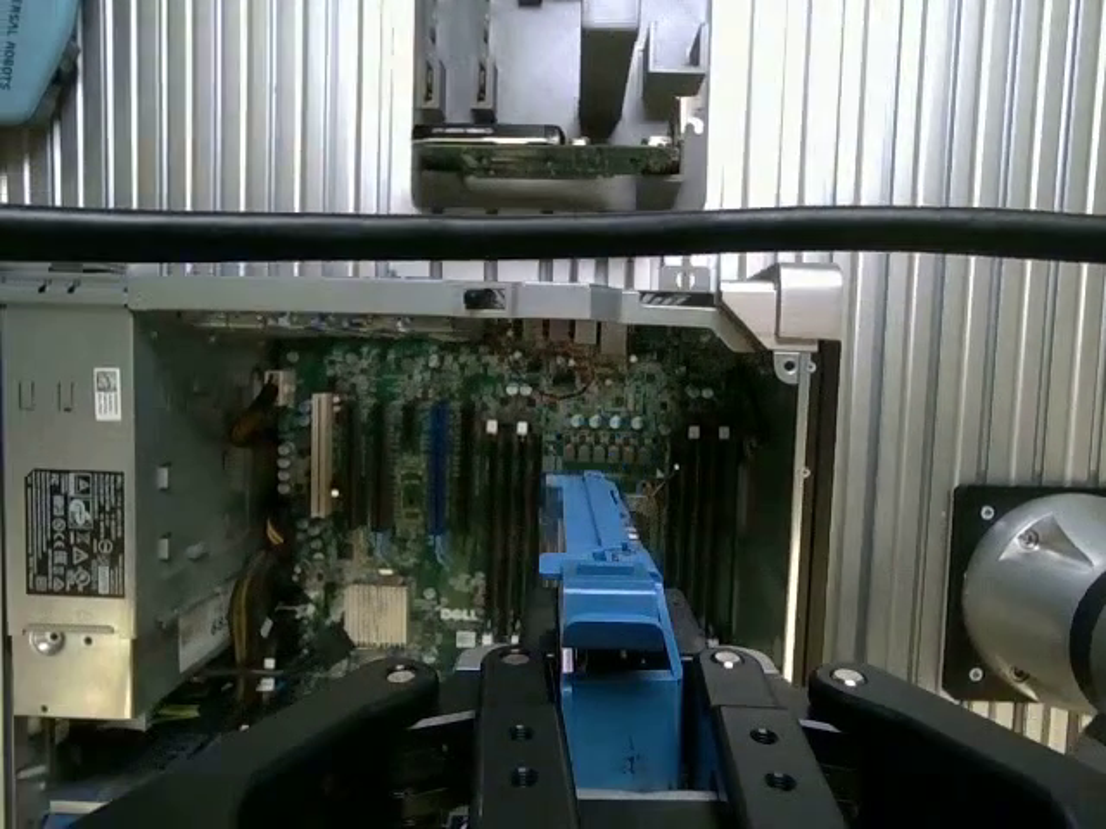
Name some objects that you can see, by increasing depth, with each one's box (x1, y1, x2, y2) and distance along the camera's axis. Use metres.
1. silver metal cylinder: [963, 494, 1106, 713]; 0.440 m
2. black RAM slot: [715, 428, 743, 641]; 0.472 m
3. black RAM slot: [681, 439, 702, 618]; 0.476 m
4. black RAM slot: [695, 423, 721, 625]; 0.476 m
5. black RAM slot: [672, 425, 695, 601]; 0.476 m
6. black RAM slot: [520, 435, 543, 601]; 0.477 m
7. black RAM slot: [453, 402, 477, 535]; 0.477 m
8. black RAM slot: [482, 435, 503, 634]; 0.477 m
9. black RAM slot: [660, 432, 686, 587]; 0.477 m
10. black RAM slot: [513, 433, 537, 622]; 0.479 m
11. black RAM slot: [370, 402, 394, 532]; 0.479 m
12. black RAM slot: [496, 427, 517, 639]; 0.479 m
13. black RAM slot: [505, 435, 525, 632]; 0.482 m
14. green computer motherboard: [276, 325, 766, 670]; 0.483 m

